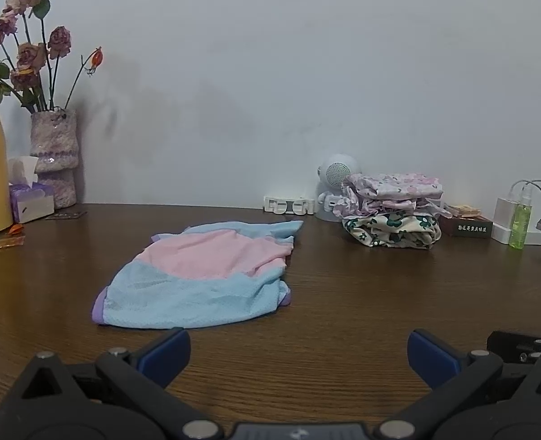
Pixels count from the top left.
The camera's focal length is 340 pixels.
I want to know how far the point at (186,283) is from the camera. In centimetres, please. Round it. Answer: 33 cm.
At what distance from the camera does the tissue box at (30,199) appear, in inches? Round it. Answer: 23 in.
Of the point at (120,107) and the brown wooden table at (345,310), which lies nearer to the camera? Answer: The brown wooden table at (345,310).
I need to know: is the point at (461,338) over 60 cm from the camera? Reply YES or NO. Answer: NO.
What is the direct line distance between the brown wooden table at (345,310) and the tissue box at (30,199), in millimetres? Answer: 668 mm.
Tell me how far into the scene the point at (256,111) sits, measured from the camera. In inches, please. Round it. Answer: 27 in.
